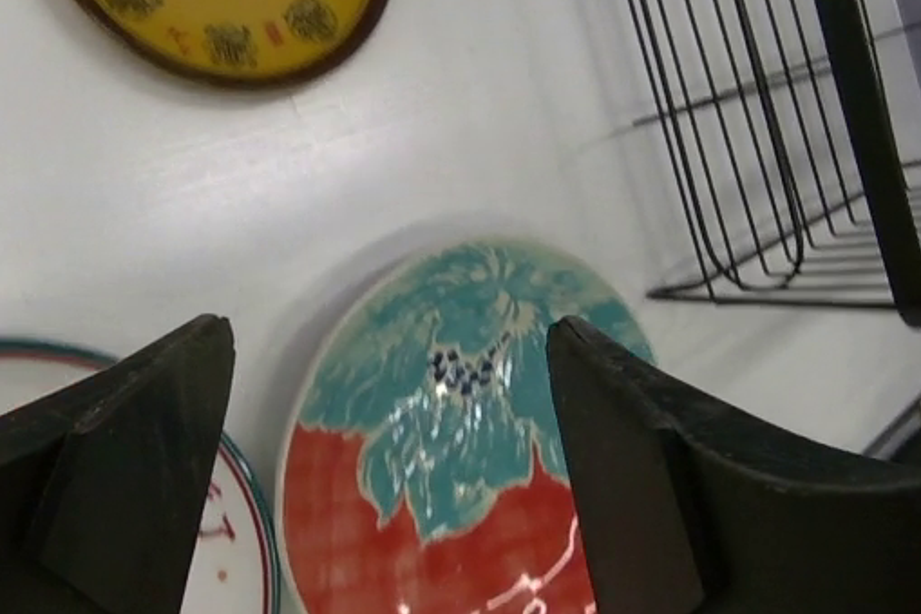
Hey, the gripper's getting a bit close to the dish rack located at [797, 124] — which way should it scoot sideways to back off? left
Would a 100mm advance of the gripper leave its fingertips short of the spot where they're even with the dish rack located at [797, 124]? yep
